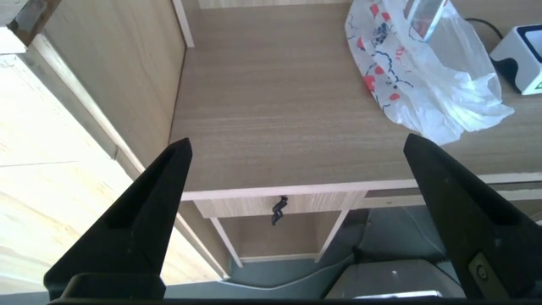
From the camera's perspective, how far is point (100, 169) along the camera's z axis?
0.297 metres

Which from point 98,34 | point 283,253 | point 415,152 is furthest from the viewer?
point 283,253

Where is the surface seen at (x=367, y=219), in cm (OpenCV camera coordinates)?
(36.9, 23.4, 108.3)

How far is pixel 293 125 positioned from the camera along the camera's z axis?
1.476ft

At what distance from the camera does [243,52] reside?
55.3 cm

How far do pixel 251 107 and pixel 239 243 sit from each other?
579 millimetres

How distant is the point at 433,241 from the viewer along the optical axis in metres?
1.036

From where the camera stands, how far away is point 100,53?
25.6cm

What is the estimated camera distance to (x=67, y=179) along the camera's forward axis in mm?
307

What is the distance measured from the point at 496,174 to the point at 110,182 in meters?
0.520

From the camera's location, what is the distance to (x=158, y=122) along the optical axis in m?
0.396

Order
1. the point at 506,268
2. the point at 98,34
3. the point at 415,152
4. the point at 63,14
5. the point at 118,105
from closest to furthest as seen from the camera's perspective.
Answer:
1. the point at 506,268
2. the point at 415,152
3. the point at 63,14
4. the point at 98,34
5. the point at 118,105

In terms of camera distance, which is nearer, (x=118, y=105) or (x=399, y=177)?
(x=118, y=105)

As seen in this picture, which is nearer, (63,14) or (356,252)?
(63,14)

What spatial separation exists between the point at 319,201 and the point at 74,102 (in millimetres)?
373

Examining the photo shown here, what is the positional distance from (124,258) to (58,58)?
19.6 cm

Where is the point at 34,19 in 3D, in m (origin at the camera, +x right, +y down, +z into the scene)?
(-0.160, -0.094, 0.186)

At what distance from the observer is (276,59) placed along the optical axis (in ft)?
1.778

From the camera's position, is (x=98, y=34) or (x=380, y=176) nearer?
(x=98, y=34)

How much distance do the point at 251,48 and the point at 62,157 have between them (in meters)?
0.398

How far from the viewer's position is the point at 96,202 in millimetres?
363

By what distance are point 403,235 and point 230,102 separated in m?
0.890

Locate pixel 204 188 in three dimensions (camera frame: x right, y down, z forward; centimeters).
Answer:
(-9.4, 4.2, 39.0)
